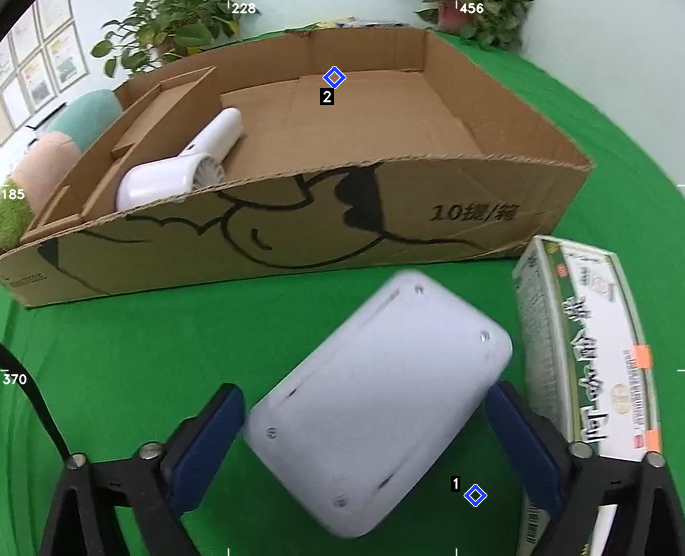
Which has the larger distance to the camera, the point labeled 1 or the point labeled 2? point labeled 2
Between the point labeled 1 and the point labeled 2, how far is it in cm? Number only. 43.0
